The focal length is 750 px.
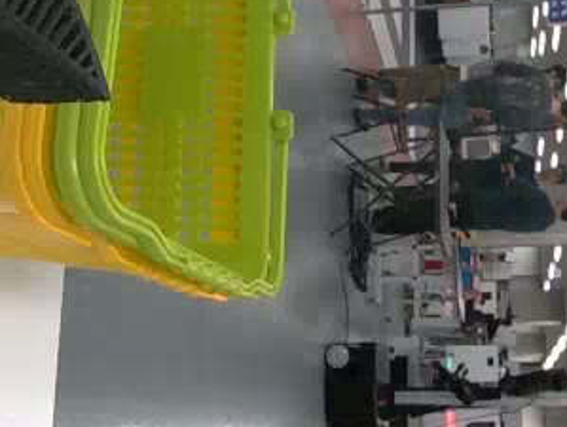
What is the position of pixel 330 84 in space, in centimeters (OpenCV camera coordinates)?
(33.1, -86.4, 515.9)

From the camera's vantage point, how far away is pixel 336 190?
511.2 centimetres

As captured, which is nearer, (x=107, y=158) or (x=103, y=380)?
(x=107, y=158)

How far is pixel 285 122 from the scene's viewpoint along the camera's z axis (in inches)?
22.44

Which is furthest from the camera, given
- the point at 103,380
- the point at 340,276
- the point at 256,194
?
the point at 340,276

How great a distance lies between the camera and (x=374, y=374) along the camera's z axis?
4442mm

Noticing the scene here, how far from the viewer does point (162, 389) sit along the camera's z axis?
95.91 inches

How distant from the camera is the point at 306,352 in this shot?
4.17 meters

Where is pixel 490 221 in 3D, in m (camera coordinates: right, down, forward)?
(1.669, 0.060, 5.924)

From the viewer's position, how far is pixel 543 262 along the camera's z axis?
8810mm

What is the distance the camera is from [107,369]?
2123mm

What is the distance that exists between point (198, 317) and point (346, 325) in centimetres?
262.2

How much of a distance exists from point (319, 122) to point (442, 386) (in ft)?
5.99

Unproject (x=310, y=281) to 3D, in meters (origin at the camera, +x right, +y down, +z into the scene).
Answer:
(0.158, 0.397, 4.301)

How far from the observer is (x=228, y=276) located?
453mm

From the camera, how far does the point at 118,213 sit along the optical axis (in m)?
0.33

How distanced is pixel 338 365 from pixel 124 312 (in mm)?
2498

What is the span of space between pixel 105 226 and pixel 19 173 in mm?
39

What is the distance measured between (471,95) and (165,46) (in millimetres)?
5093

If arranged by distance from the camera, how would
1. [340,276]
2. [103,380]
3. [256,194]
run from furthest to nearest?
1. [340,276]
2. [103,380]
3. [256,194]

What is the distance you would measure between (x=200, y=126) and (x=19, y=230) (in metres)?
0.23

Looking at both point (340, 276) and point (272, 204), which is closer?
point (272, 204)

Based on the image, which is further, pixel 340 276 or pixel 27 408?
pixel 340 276
